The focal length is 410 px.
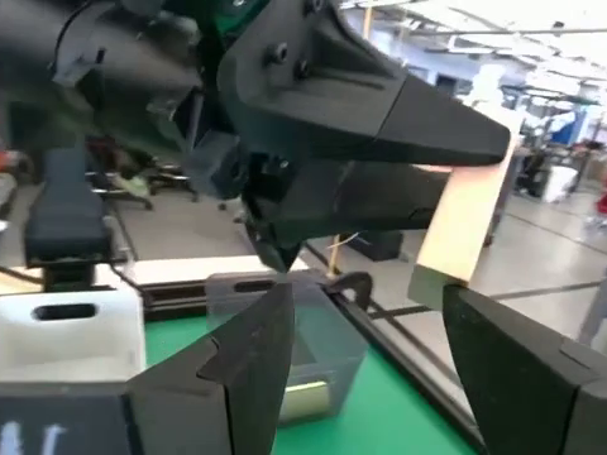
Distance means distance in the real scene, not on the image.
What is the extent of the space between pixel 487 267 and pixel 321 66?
3074 millimetres

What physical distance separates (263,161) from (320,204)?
3.0cm

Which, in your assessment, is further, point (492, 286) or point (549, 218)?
point (549, 218)

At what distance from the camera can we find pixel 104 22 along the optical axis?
0.470ft

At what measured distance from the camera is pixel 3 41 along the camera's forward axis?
15.6 cm

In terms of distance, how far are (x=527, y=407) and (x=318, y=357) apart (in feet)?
1.388

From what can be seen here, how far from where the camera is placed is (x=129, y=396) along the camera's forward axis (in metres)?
0.036

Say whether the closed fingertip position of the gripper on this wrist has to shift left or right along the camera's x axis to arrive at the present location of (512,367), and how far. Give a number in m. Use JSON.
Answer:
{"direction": "right", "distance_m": 0.020}

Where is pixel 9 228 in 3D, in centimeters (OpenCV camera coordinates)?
(-169.7, 0.4, 244.6)

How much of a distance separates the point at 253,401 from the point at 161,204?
3.215 m

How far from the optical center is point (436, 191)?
0.475 ft

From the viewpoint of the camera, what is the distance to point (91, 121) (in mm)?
160

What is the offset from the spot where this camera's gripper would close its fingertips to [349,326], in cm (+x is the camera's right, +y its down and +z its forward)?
(3.1, 8.4, 31.2)

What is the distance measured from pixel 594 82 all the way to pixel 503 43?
3.701ft

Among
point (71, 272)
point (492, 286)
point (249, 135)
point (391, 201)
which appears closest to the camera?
point (249, 135)

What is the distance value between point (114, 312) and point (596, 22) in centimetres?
547.6

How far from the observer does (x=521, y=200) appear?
483.7 centimetres

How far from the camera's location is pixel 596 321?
78.43 inches

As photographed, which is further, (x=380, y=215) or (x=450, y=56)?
(x=450, y=56)

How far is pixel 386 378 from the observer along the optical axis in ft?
1.594

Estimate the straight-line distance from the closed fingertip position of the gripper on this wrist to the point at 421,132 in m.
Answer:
0.047

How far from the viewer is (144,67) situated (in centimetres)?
13.6

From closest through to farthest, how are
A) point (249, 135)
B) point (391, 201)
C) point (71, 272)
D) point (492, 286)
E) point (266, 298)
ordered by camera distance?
point (266, 298) → point (249, 135) → point (391, 201) → point (71, 272) → point (492, 286)

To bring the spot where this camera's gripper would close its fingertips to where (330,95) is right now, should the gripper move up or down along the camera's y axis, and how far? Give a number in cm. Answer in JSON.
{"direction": "up", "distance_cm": 5.5}

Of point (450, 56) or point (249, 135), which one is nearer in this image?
point (249, 135)

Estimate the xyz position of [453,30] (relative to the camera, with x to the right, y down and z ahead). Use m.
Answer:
(1.668, -2.186, 4.413)

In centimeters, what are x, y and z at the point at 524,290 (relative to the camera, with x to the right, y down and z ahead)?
(145.9, 41.4, 259.4)
